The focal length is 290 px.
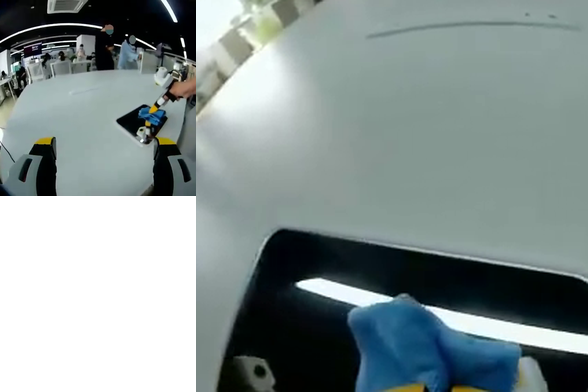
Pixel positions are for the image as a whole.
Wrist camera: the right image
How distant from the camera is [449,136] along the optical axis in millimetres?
213

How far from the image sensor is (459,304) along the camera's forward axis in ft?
0.45

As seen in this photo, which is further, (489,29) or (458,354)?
(489,29)

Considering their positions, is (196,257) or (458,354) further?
(196,257)

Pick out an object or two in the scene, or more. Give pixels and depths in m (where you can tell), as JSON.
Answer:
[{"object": "blue cleaning cloth", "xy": [416, 347], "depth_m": 0.106}, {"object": "dark rectangular mirror", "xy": [485, 290]}]

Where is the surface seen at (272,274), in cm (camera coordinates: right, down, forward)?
(-8.9, 5.3, 19.4)

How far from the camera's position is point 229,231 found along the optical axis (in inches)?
9.97

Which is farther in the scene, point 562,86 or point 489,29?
point 489,29

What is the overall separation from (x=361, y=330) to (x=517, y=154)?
0.15 metres

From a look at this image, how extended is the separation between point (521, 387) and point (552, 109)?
7.74 inches

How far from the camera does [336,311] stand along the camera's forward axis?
159mm

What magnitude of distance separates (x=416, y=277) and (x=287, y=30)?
855mm

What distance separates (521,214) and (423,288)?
0.07 m

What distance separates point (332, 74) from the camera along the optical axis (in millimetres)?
359

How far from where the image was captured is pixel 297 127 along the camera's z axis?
308 millimetres

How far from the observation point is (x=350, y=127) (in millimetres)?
265

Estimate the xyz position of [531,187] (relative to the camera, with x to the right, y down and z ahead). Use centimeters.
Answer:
(8.4, -0.8, 16.4)

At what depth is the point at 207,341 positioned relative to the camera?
0.19m
